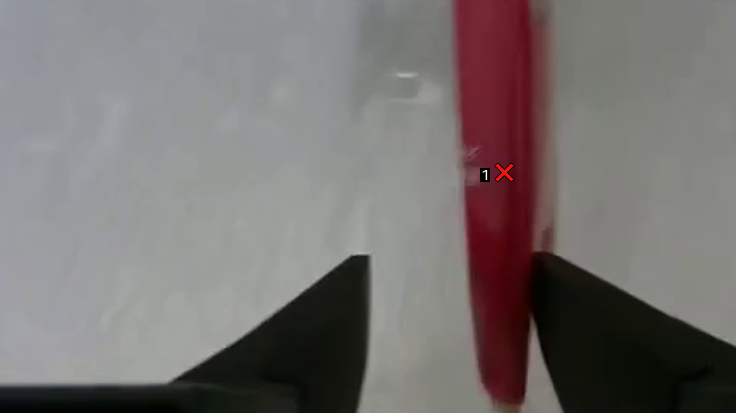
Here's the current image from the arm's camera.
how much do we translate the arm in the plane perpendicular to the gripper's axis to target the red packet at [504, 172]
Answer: 10mm right, then 23mm up
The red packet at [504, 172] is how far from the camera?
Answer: 105mm
